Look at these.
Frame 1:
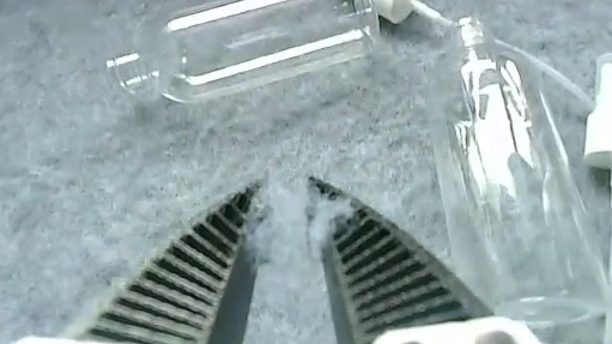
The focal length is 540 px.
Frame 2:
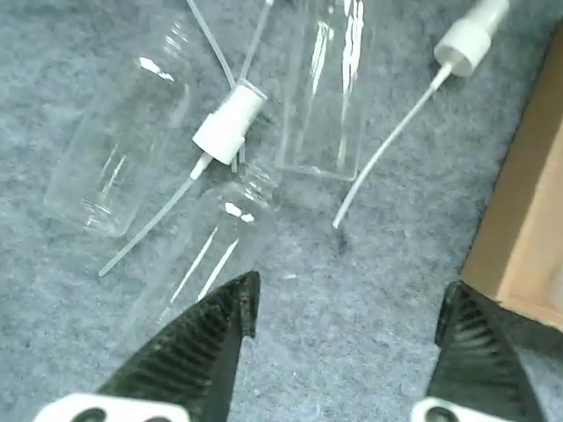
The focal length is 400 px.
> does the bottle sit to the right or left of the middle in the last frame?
Left
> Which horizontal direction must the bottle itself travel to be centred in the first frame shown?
Left
